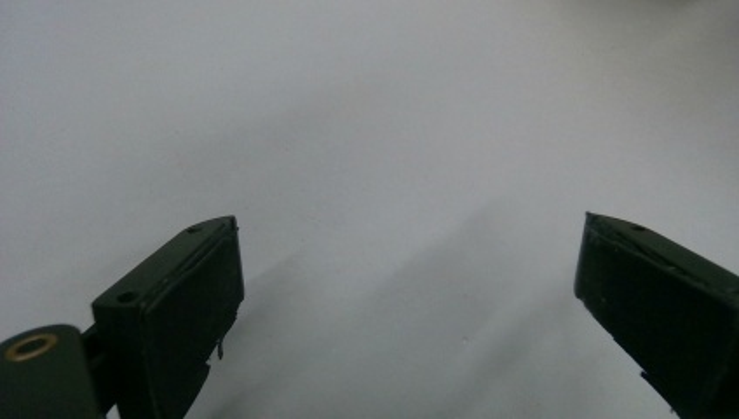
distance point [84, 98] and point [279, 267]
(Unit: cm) Around 10.4 cm.
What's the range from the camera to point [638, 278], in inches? Around 2.8 in.
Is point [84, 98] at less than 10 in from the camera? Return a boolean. True
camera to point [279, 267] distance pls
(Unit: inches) Around 4.7 in.
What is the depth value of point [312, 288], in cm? Around 11.6 cm.
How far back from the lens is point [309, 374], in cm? Around 10.5 cm.
